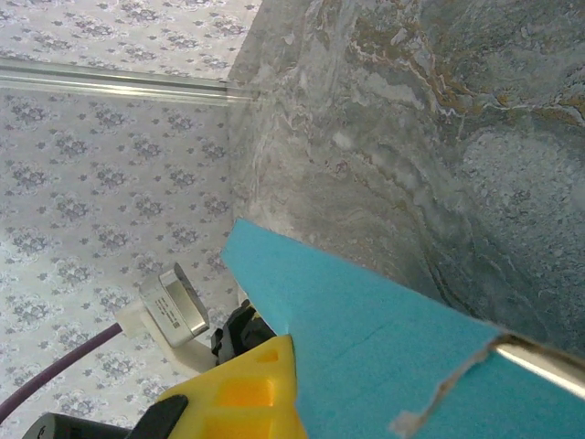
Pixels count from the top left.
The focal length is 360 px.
- what depth is pixel [123, 230] at
A) 2610 mm
B) 1321 mm
C) 669 mm
D) 5153 mm
- C
- At what distance from the camera does pixel [293, 356] appear?
A) 79 mm
B) 142 mm
C) 253 mm
D) 45 mm
- A
- Pixel [556, 51] closer than pixel [262, 389]?
A) Yes
B) No
- B
- Find the depth of pixel [196, 136].
A) 366 mm
B) 738 mm
- B
- What is the depth value of pixel [139, 225]?
A) 680 mm
B) 1020 mm
- A
